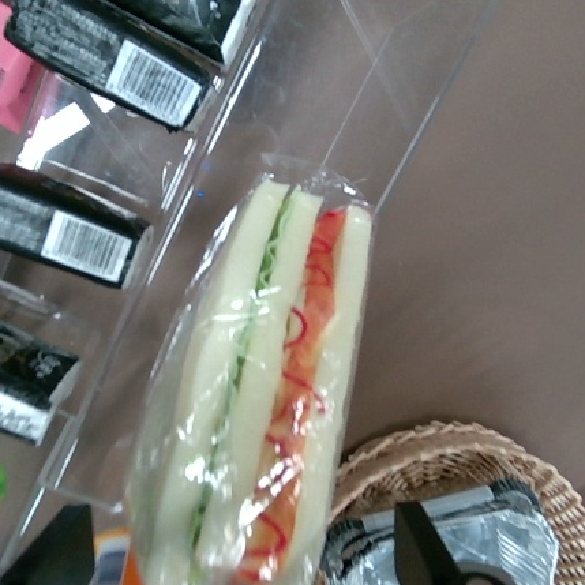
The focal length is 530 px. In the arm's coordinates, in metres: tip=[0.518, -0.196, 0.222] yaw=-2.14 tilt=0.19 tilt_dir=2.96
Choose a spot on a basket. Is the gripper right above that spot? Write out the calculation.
Basket: at (419, 473)
Going straight down, the gripper lands at: (248, 508)
Offset right in the image ≈ 0.135 m
Offset up in the image ≈ -0.145 m (measured in the arm's xy plane; from this camera angle, the point appears above the landing spot)
Image right, in the arm's axes = (cos(yaw), sin(yaw)) = (cos(-2.14), sin(-2.14)) = (-0.539, -0.842)
Image up, in the arm's axes = (-sin(yaw), cos(yaw)) = (0.842, -0.539)
Move = offset right * image right + offset up * image up = 0.135 * (-0.539, -0.842) + (-0.145) * (0.842, -0.539) = (-0.195, -0.036) m
Target = tip + move = (0.518, -0.196) + (-0.195, -0.036) = (0.323, -0.232) m
Distance to move = sqrt((-0.195)^2 + (-0.036)^2) = 0.198 m
Lined up (within 0.02 m)? 0.198 >= 0.02, so no
